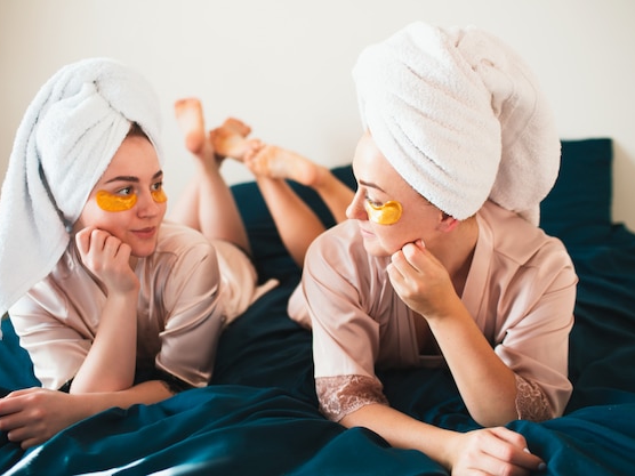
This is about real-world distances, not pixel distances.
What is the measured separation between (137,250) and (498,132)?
752 millimetres

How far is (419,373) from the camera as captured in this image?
143 centimetres

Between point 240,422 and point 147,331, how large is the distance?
1.54 feet

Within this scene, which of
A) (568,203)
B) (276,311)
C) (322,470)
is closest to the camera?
(322,470)

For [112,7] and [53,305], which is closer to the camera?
[53,305]

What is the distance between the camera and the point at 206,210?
6.73ft

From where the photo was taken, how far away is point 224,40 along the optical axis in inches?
98.4

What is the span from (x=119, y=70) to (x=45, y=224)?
0.36 meters

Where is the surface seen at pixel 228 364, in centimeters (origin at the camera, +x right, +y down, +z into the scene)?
(-21, 30, 156)

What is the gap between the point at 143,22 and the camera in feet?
8.25

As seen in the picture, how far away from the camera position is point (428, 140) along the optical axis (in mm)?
1097

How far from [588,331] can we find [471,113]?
0.76 m

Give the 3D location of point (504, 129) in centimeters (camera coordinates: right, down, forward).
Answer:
(34, -20, 123)

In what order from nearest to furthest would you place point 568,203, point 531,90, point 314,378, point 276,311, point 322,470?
point 322,470, point 531,90, point 314,378, point 276,311, point 568,203

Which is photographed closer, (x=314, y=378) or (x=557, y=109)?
(x=314, y=378)

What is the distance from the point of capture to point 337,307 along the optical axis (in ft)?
4.29

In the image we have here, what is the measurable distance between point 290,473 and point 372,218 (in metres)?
0.45

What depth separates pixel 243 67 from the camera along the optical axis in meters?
2.52

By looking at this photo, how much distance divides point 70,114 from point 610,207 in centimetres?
171

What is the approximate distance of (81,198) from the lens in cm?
135

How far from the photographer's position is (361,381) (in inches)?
49.3

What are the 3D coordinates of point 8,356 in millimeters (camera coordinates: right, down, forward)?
(-742, 285, 1602)

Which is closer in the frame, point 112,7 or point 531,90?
point 531,90
